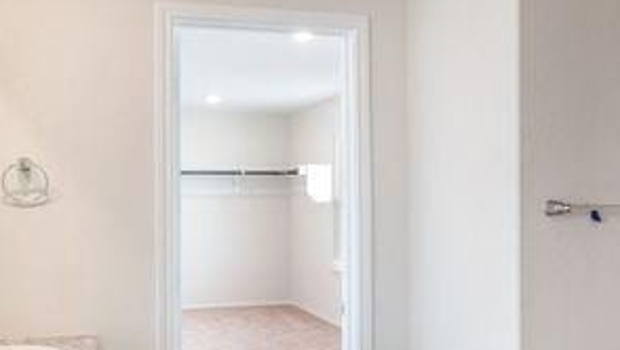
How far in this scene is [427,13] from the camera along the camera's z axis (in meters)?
2.33

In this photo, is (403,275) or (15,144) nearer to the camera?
(15,144)

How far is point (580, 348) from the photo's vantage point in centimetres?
194

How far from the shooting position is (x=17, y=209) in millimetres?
1770

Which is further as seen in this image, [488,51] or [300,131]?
[300,131]

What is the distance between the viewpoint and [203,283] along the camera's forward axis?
6632mm

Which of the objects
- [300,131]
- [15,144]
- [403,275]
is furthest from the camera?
[300,131]

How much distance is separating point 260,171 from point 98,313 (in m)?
5.09

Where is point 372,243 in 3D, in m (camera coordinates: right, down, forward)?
(0.23, 0.29, 2.30)

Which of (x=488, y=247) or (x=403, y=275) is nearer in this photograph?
(x=488, y=247)

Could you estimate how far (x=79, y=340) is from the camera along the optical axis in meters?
1.79

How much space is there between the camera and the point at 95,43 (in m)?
1.91

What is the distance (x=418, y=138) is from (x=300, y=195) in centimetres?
464

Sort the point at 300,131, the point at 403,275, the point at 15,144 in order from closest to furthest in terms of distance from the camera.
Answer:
the point at 15,144 → the point at 403,275 → the point at 300,131

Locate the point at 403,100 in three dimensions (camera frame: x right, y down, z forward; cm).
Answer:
(36, -31, 241)

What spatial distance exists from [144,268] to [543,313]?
1355mm

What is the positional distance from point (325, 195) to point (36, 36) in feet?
14.5

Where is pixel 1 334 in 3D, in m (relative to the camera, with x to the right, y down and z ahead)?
(-1.11, 0.57, 1.71)

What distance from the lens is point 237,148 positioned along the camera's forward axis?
272 inches

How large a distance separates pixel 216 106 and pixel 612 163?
16.1 ft

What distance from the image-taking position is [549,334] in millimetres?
1894

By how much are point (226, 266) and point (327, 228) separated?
1471 millimetres

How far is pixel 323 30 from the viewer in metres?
2.30
